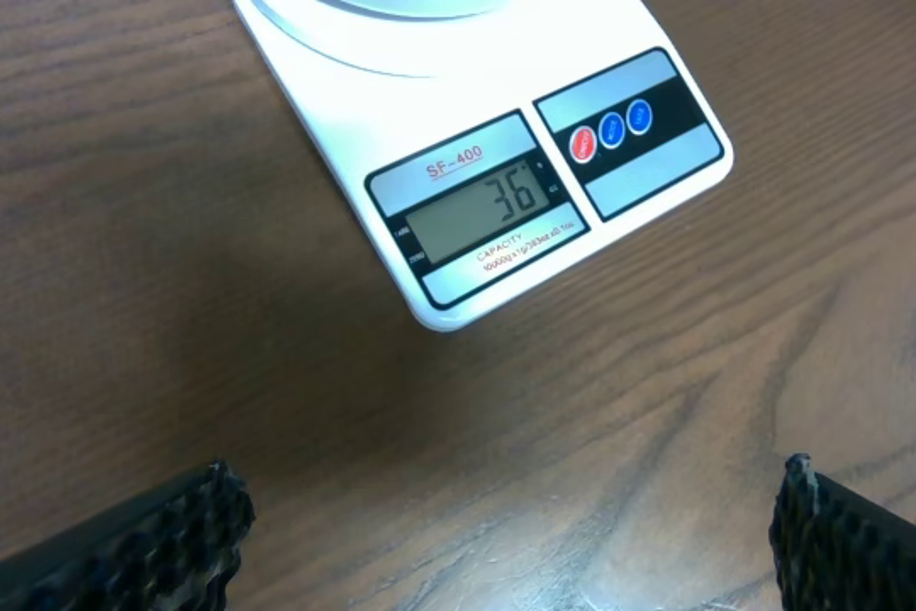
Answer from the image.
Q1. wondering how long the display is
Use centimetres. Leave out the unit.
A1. 5.0

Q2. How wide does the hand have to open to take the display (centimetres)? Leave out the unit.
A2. 2.0

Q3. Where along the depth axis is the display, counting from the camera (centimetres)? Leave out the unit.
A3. 20.5

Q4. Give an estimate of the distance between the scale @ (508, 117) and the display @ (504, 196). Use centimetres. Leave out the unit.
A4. 3.2

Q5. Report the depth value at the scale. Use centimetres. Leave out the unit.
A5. 21.1

